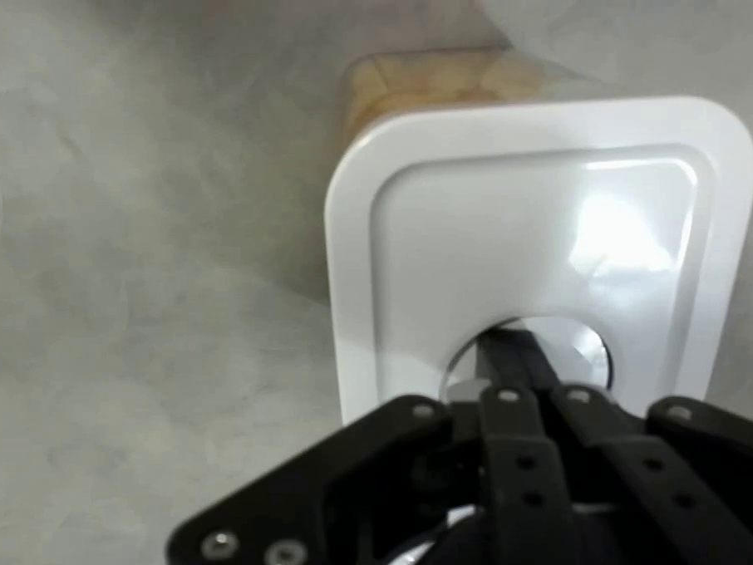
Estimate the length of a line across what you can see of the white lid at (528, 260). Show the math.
Physical size ≈ 10.6 cm
Edge pixels: (328, 269), (741, 251)
Apparent size = √((741 - 328)² + (269 - 251)²) = 413 px
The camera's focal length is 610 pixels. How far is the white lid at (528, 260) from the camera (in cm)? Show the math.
Distance = focal length × physical size / apparent size = 610 × 10.6 / 413 = 15.7 cm
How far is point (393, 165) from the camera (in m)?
0.14
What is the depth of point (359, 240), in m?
0.15
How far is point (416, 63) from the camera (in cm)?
25.8
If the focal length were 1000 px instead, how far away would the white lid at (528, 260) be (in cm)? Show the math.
Distance = focal length × physical size / apparent size = 1000 × 10.6 / 413 = 25.7 cm
